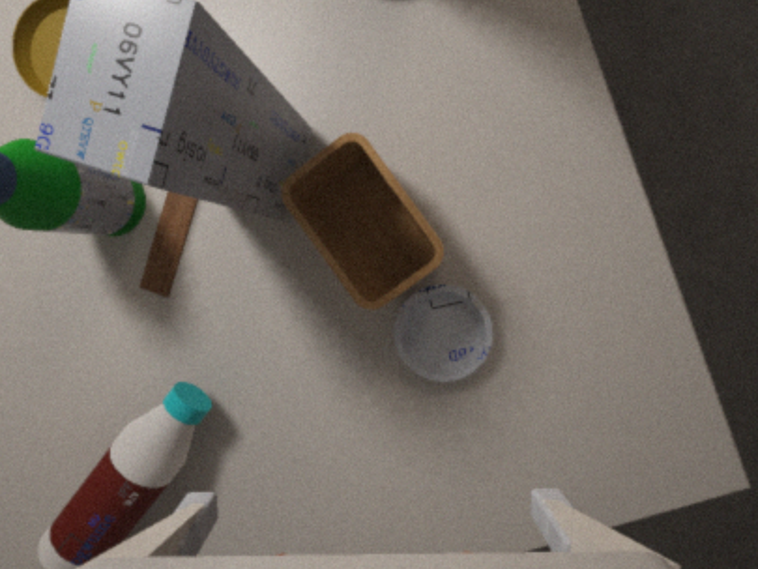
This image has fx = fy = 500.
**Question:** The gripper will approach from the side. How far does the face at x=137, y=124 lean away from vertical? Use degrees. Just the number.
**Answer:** 90

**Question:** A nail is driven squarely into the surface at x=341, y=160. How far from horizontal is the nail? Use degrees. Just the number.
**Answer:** 1

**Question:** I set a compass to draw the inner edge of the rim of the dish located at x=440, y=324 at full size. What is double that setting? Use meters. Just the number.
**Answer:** 0.06

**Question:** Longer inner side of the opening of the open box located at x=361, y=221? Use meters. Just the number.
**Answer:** 0.09

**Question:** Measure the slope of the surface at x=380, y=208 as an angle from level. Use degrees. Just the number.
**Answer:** 0

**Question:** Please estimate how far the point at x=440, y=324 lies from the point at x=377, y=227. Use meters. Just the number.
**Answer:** 0.08

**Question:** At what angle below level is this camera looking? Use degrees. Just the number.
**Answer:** 84

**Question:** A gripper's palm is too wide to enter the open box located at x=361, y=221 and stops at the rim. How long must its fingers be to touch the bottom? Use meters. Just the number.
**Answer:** 0.05

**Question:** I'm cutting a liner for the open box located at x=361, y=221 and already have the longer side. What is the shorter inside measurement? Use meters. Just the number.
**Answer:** 0.05

